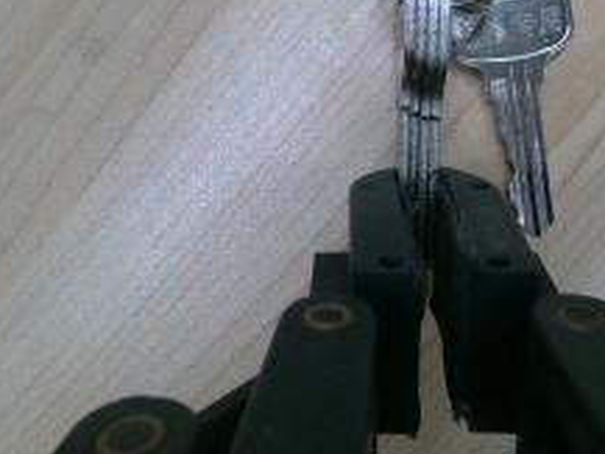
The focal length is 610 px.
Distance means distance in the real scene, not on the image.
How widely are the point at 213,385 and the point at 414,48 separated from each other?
0.074 metres

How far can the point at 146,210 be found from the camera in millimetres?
119

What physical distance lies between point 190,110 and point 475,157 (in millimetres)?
55

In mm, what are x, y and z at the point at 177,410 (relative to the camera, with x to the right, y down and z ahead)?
(-12, 18, 63)

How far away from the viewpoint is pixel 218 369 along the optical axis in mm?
120

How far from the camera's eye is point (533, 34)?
0.291 feet

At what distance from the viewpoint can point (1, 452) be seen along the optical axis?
12.7 cm

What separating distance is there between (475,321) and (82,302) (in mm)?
79

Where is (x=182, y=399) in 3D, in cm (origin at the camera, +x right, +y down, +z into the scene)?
(-2.3, 3.3, 12.1)

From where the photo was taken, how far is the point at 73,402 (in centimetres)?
12.4

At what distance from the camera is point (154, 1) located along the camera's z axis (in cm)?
11.6

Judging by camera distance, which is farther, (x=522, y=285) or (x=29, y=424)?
(x=29, y=424)

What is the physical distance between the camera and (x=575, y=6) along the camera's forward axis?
9.8 centimetres

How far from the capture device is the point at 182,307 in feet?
0.394

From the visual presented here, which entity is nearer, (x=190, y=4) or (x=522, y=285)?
(x=522, y=285)

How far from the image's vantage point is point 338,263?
0.331 ft

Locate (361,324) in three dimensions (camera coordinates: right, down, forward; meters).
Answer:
(0.007, 0.011, 0.071)

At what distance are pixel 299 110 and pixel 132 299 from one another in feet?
0.160

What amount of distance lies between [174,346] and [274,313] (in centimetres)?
2.1

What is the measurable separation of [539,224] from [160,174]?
72 mm

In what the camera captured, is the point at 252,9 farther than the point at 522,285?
Yes
